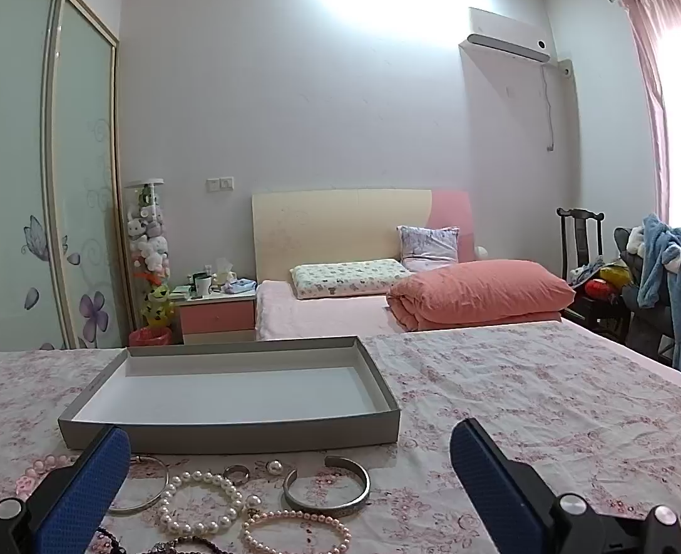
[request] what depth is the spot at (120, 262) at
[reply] Its depth is about 218.6 centimetres.
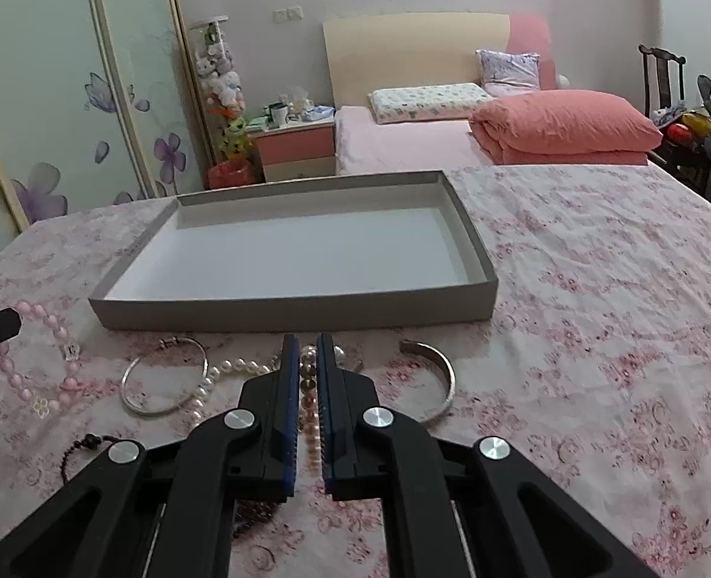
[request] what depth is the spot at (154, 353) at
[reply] Its depth is about 26.0 centimetres.
